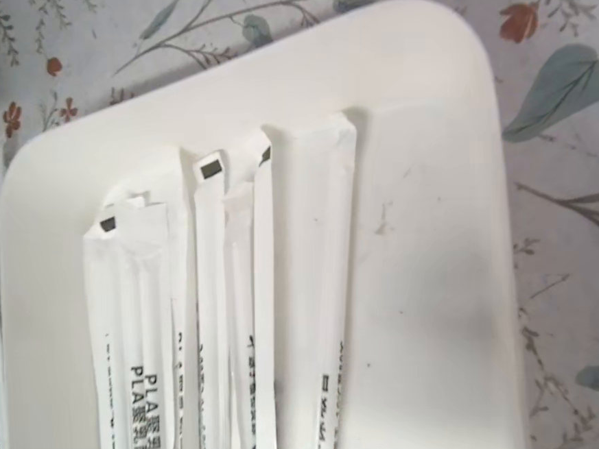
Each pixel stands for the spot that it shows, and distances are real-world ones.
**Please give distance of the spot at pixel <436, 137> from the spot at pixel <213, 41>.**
around 10.5 centimeters

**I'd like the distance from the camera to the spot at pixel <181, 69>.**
around 21.1 centimeters

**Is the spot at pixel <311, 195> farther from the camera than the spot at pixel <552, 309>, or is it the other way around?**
the spot at pixel <311, 195>

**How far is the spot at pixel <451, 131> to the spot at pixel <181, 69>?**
around 12.1 centimeters

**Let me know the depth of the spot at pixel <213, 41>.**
around 20.5 centimeters

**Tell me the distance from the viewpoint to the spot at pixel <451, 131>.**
around 15.3 centimeters

